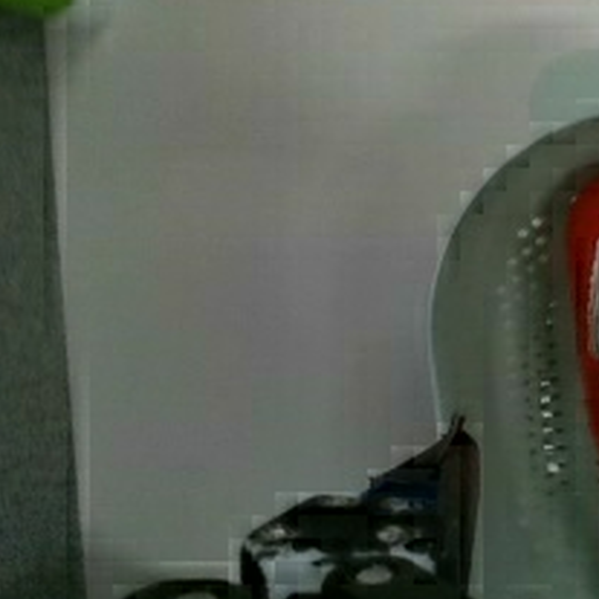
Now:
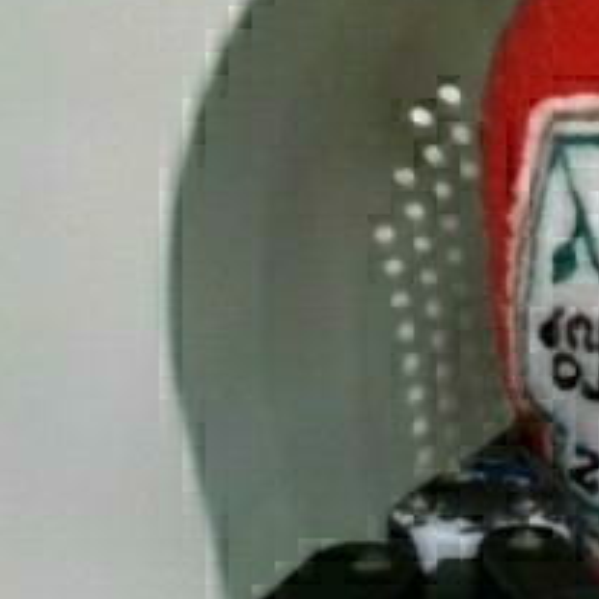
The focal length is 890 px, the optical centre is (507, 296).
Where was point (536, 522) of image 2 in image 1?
on the gripper
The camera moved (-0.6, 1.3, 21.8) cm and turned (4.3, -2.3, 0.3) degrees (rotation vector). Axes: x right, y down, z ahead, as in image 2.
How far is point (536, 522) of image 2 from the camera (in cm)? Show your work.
In image 1: it moves with the camera, so can't triangulate
Depth by eye ≈ 11.7 cm
